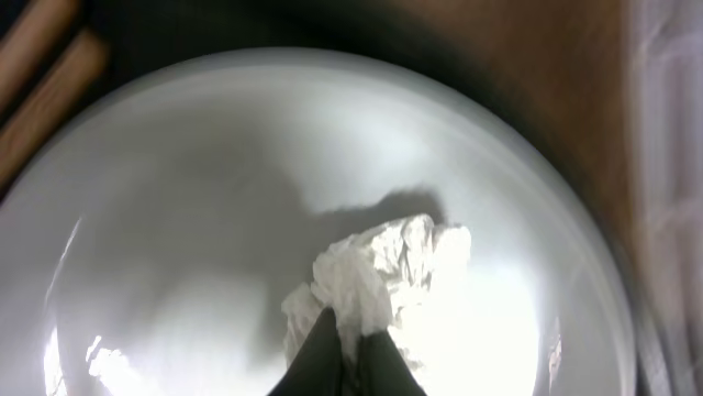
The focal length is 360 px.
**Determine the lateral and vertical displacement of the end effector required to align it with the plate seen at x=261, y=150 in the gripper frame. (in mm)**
26 millimeters left, 40 millimeters up

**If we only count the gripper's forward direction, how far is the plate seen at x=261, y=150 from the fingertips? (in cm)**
3.0 centimeters

